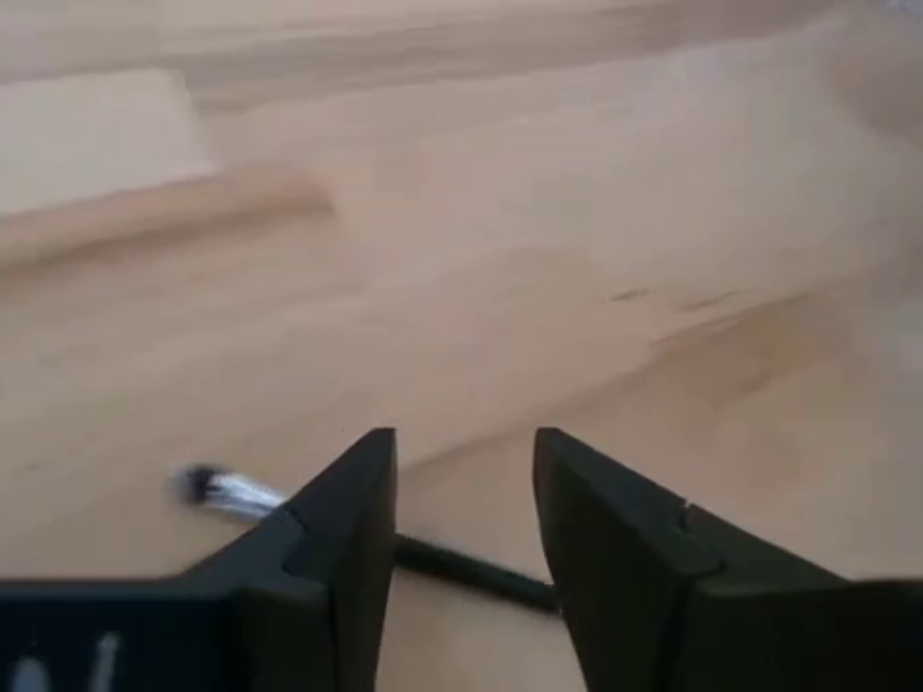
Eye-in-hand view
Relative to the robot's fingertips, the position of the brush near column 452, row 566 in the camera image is lower.
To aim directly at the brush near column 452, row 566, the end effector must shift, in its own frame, down.
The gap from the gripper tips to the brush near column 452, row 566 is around 4 centimeters.
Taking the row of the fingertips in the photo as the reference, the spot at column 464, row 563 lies below it.
